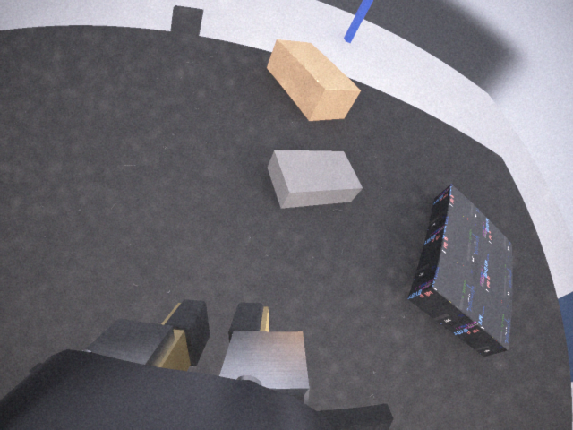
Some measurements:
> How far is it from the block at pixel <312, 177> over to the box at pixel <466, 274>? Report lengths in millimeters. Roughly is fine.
173 millimeters
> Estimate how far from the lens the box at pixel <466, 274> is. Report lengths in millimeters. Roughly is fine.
220 millimeters
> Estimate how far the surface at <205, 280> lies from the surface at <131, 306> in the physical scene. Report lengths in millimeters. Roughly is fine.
55 millimeters
